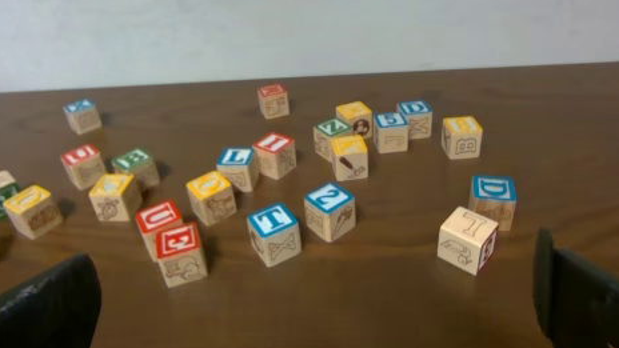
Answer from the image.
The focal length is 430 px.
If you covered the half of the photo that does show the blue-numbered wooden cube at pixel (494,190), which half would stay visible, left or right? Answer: left
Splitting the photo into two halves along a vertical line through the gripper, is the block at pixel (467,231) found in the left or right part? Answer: right
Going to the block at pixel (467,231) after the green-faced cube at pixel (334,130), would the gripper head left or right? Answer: right
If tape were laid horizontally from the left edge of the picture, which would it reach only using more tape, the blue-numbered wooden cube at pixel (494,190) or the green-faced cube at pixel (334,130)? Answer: the blue-numbered wooden cube
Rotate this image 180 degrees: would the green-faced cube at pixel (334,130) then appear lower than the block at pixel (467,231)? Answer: yes
